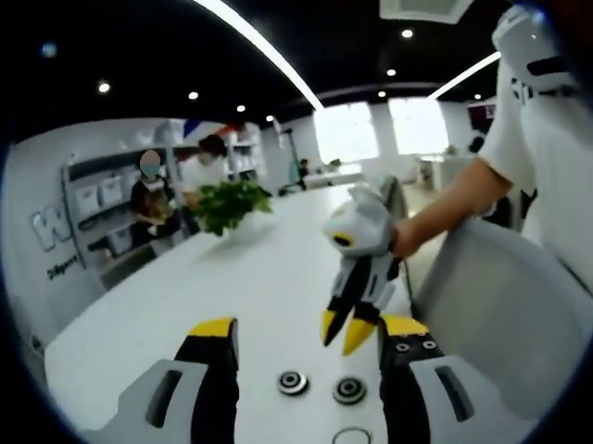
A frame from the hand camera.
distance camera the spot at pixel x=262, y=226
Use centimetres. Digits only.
105.2
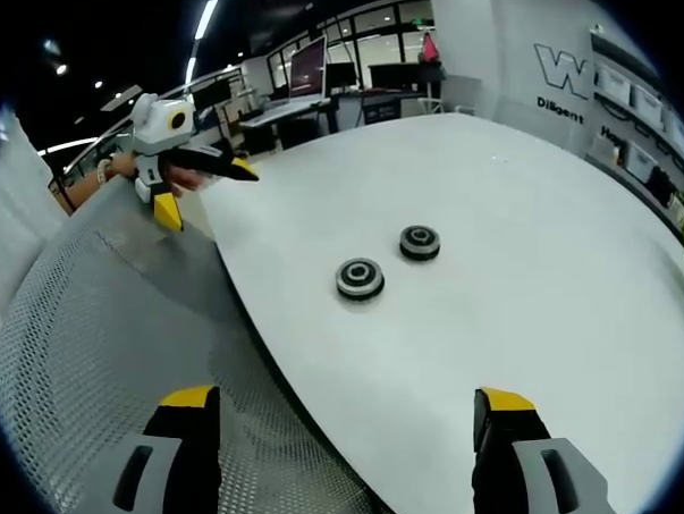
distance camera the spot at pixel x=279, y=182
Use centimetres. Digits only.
44.7
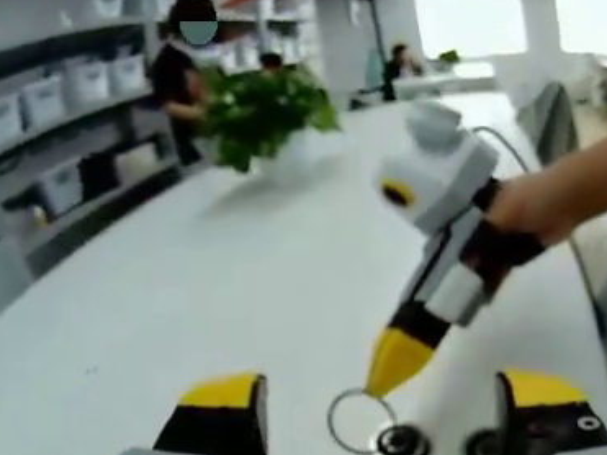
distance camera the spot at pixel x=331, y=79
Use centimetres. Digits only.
504.1
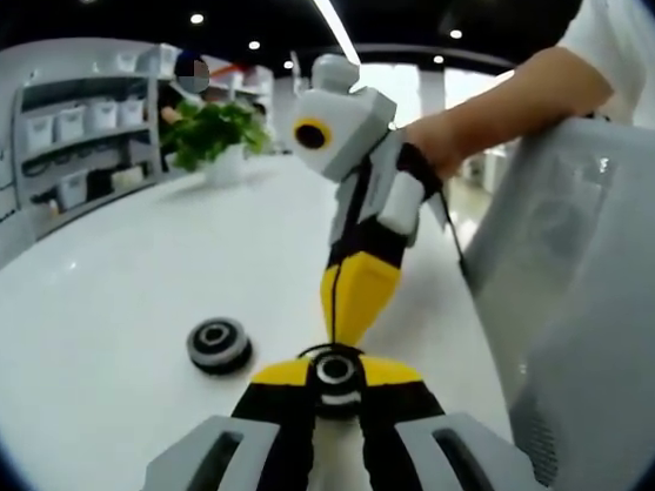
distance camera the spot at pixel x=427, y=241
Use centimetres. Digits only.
30.1
